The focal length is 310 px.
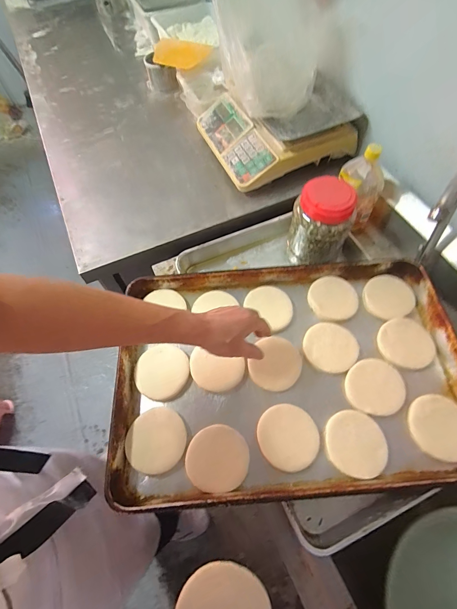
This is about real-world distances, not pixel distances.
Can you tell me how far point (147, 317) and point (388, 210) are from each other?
29.08 inches

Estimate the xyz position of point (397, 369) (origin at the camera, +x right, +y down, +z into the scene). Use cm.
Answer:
(32.1, 12.4, 58.4)

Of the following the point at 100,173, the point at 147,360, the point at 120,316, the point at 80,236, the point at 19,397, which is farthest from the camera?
the point at 19,397

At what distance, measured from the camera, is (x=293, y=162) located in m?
0.832

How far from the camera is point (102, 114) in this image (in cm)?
109.2

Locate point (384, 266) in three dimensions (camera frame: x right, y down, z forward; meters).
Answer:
(0.339, -0.082, 0.671)

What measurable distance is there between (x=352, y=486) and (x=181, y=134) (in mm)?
1080

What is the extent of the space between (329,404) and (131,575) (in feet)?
1.768

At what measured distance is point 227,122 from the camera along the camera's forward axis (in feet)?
3.060

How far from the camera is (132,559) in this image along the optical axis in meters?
0.657

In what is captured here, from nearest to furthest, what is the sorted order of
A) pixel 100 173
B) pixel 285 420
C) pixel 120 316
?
1. pixel 120 316
2. pixel 285 420
3. pixel 100 173

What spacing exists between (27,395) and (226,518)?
1.043m

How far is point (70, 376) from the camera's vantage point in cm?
146.2

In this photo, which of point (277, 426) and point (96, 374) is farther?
point (96, 374)

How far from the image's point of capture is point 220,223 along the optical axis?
80.5 cm

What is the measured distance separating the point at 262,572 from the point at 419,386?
992 millimetres

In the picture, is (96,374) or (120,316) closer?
(120,316)

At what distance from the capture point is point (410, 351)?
1.925 feet

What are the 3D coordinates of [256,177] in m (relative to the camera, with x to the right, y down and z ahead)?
(0.074, -0.334, 0.810)

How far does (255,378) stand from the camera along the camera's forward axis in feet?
1.859

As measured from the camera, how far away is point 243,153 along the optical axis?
0.855 metres

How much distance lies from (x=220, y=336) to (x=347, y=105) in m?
0.811

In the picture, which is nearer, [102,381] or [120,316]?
[120,316]
